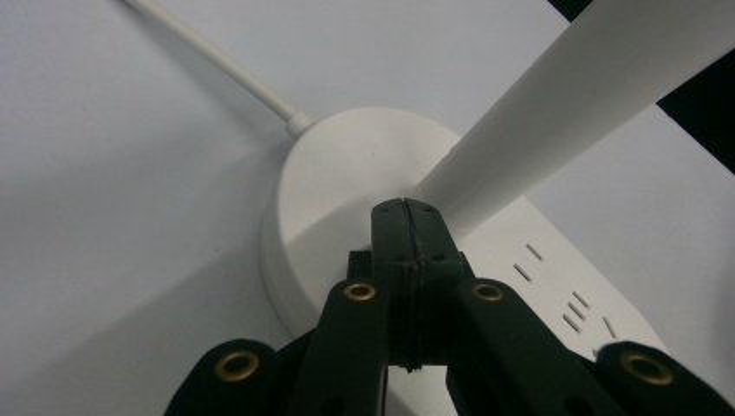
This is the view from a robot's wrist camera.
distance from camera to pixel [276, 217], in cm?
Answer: 10.6 centimetres
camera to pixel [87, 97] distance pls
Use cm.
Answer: 13.0 centimetres
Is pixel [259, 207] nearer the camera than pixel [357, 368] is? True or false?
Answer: False
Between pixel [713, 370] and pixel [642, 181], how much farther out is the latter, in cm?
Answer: 7.0 centimetres
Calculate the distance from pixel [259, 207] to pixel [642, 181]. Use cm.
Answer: 27.3 centimetres
